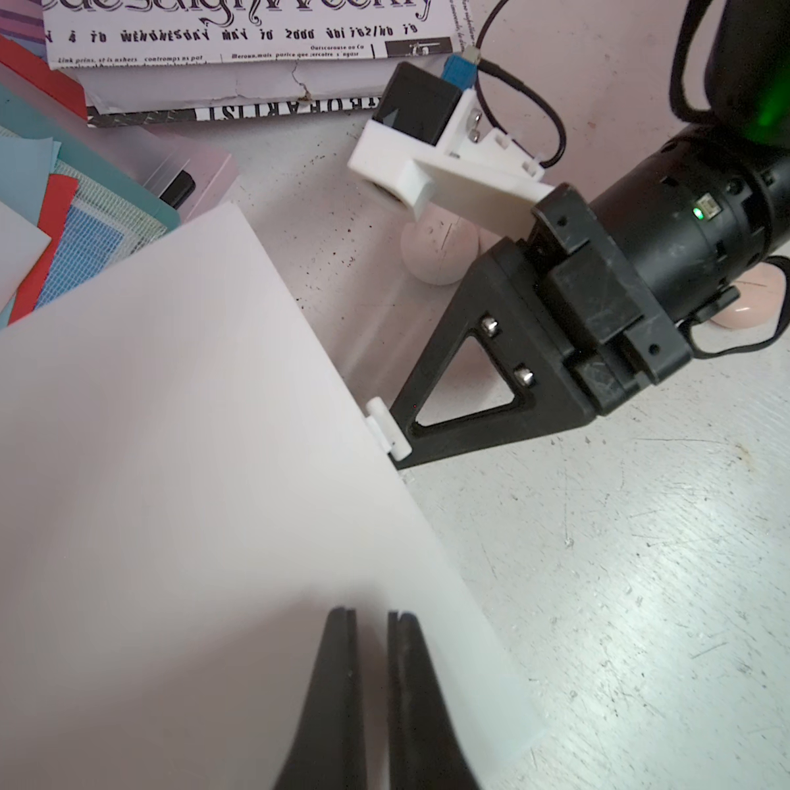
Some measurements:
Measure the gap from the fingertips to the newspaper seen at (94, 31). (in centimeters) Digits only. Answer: 32.5
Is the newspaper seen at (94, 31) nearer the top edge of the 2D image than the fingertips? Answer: yes
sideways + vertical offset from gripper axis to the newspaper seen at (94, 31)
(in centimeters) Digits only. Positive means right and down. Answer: [-16.8, -14.3]
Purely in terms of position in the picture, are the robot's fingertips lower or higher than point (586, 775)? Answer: higher
